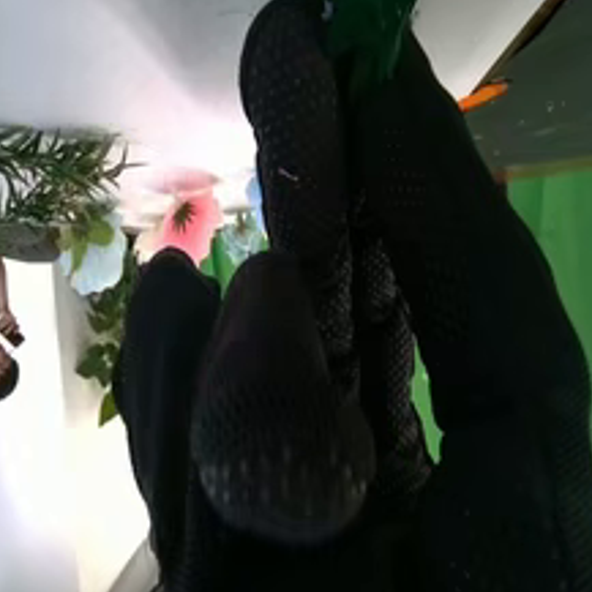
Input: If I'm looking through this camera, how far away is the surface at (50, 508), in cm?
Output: approximately 259.2 cm
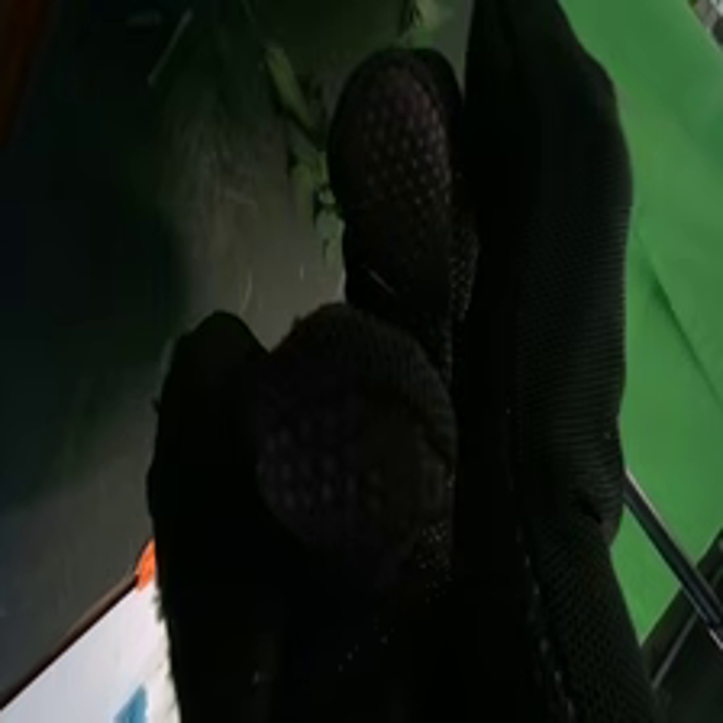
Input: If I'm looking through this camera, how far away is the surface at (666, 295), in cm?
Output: approximately 111.9 cm
